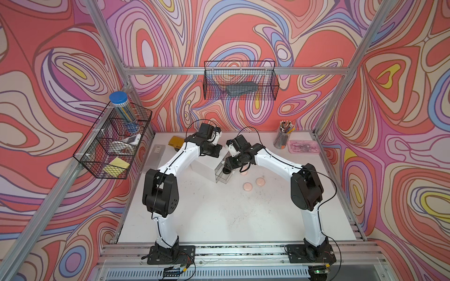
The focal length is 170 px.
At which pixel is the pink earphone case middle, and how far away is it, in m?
(260, 181), 0.956 m
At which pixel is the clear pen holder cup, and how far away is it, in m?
(282, 138), 1.084 m
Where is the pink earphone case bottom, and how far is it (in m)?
(247, 186), 0.942 m
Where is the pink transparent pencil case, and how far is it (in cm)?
(297, 146), 113.6 cm
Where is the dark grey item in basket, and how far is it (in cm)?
(245, 87), 89.5 cm
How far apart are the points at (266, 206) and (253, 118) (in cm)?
58.9
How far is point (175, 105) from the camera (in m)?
1.100
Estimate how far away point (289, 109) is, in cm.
113.7
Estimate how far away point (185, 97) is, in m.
1.061
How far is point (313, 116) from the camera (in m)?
1.178
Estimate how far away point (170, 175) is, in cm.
51.3
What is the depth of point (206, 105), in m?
1.105
